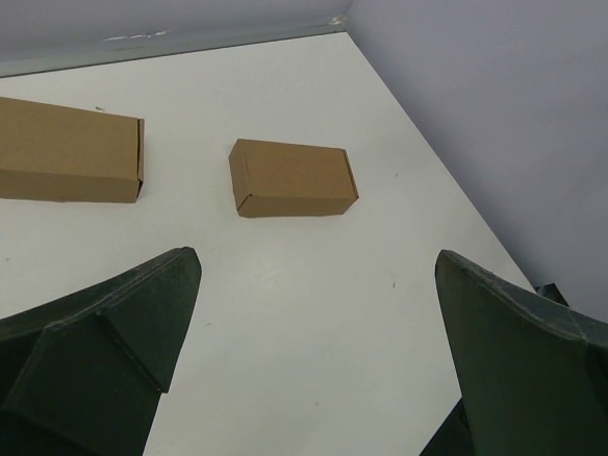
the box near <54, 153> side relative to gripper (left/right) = Left
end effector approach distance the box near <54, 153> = 9.5 in
